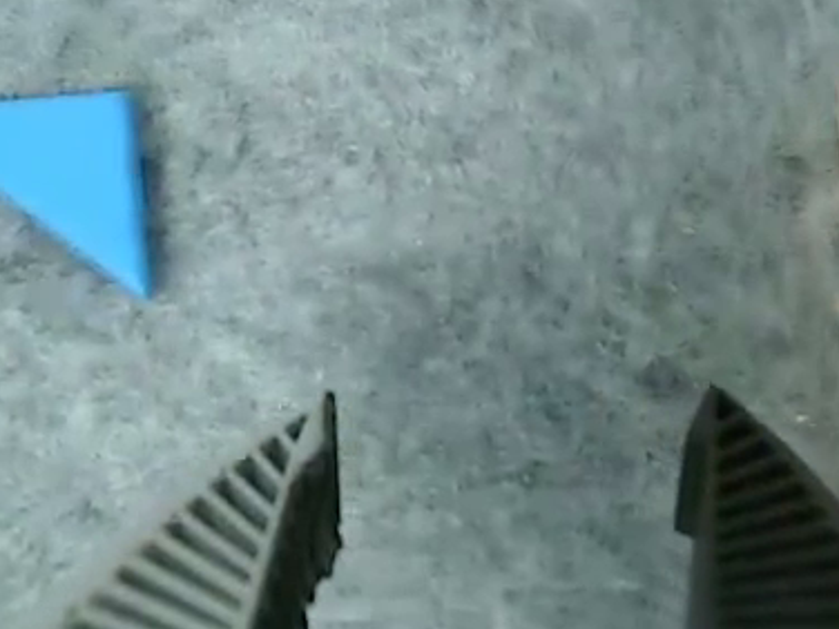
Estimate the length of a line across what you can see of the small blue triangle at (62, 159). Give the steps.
True span ≈ 2.2 cm
Edge pixels: (24, 211), (112, 92)
Span in pixels = √((112 - 24)² + (211 - 92)²) = 148 px
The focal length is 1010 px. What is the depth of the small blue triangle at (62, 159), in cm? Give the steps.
Depth = focal length · true span / span in pixels = 1010 · 2.2 / 148 = 15.0 cm
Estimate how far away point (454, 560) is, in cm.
15.4
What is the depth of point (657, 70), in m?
0.165
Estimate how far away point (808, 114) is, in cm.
16.5
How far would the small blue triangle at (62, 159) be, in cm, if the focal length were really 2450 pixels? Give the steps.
Depth = focal length · true span / span in pixels = 2450 · 2.2 / 148 = 36.4 cm
